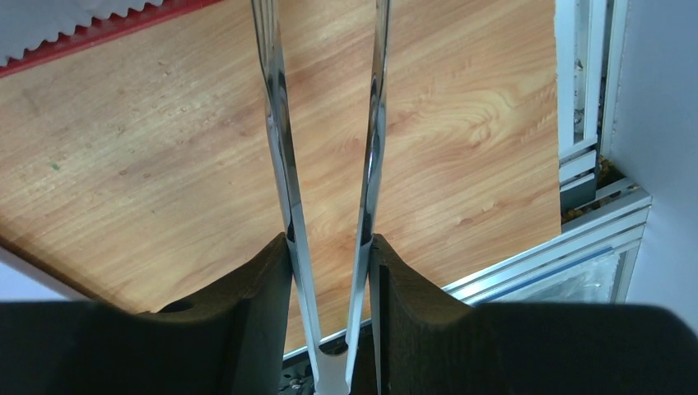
Operator: Which sits closer to the camera, the spot at pixel [688, 185] or the spot at pixel [514, 20], in this frame? Reply in plain English.
Robot: The nearer one is the spot at pixel [514, 20].
Operator: In the actual world, the spot at pixel [688, 185] is how far from the spot at pixel [186, 151] (centimeters)? Reply in plain English.
Robot: It comes to 36.9 cm.
Operator: If I'm looking through this camera, how far away is the spot at pixel [318, 70] (centimeters)? Reply in plain English.
Robot: About 18.0 cm.
